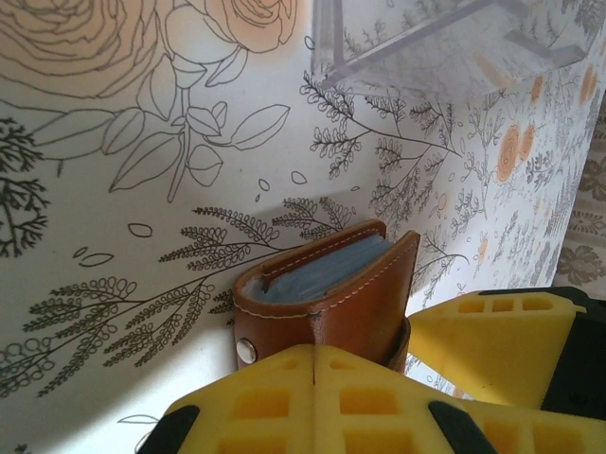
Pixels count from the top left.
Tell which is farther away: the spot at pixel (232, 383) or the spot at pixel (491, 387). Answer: Looks like the spot at pixel (491, 387).
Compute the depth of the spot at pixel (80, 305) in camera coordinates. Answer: Its depth is about 7.4 cm.
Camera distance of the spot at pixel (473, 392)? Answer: It's roughly 15.2 cm from the lens.
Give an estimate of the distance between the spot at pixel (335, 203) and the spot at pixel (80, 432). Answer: About 9.2 cm.
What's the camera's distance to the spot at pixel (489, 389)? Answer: Somewhere near 14.9 cm.
